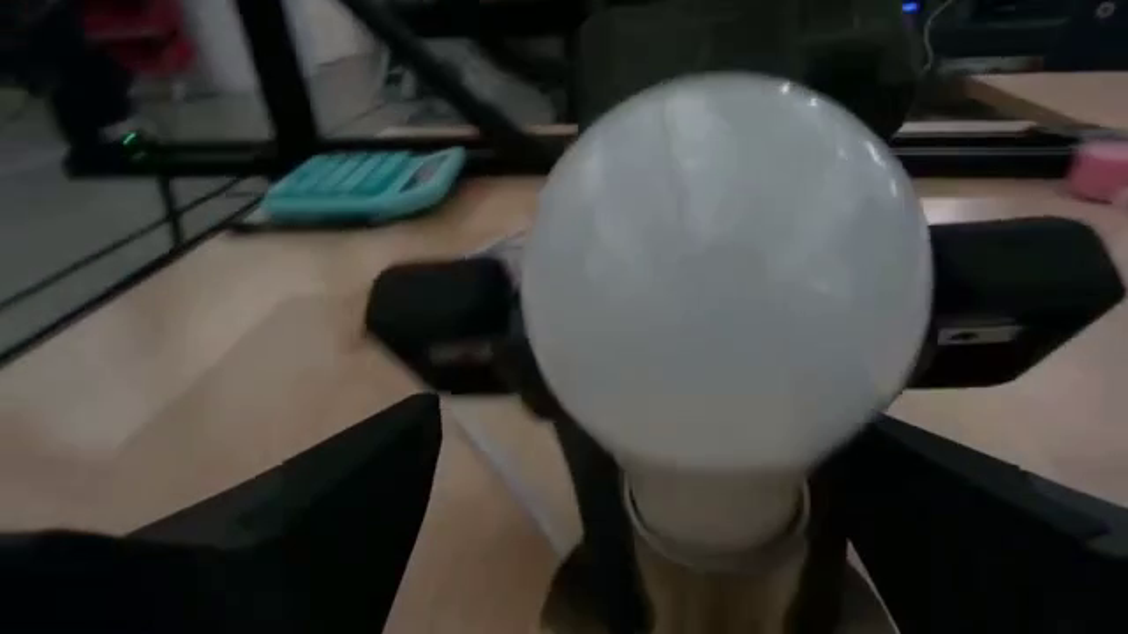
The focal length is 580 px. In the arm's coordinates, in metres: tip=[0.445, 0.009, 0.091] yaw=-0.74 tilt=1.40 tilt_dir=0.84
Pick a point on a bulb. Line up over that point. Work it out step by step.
Bulb: pixel (727, 279)
Spot straight below the gripper: (621, 517)
Gap right in the picture ≈ 0.012 m
Gap up in the picture ≈ -0.022 m, after correcting for the viewing angle (in raw pixels, the point is above the landing spot)
Picture right, in the arm's axes = (cos(yaw), sin(yaw)) = (cos(-0.74), sin(-0.74)) = (0.738, -0.674)
Picture up, in the arm's axes = (-sin(yaw), cos(yaw)) = (0.674, 0.738)
Move = gap right × picture right + gap up × picture up = 0.012 × (0.738, -0.674) + (-0.022) × (0.674, 0.738) = (-0.006, -0.024) m
Goal = tip + move = (0.445, 0.009) + (-0.006, -0.024) = (0.439, -0.015) m
Distance to move = √((-0.006)² + (-0.024)²) = 0.025 m
Lined up already (within 0.02 m)? 0.025 ≥ 0.02, so no
